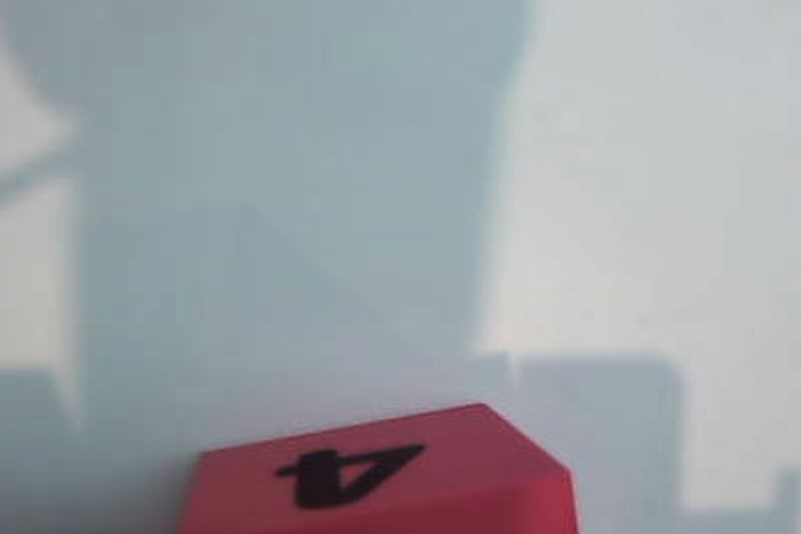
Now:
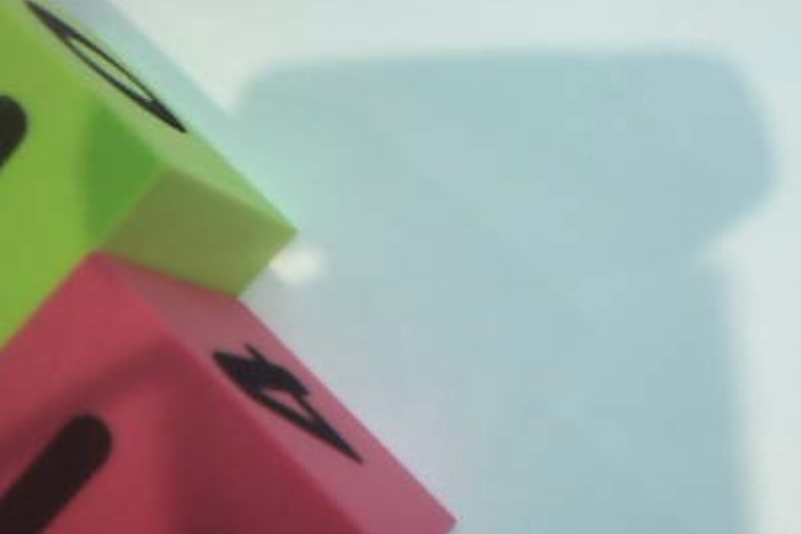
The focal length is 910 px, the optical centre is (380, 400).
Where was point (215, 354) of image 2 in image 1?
moved
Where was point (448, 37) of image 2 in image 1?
out of view
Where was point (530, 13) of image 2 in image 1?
out of view
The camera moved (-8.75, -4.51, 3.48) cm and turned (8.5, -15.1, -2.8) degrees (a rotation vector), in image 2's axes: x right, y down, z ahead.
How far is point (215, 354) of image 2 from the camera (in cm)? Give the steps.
In image 1: it moved, so can't triangulate
Estimated depth: about 10.2 cm
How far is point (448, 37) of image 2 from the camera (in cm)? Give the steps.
In image 1: out of view, so can't triangulate
Estimated depth: about 14.1 cm
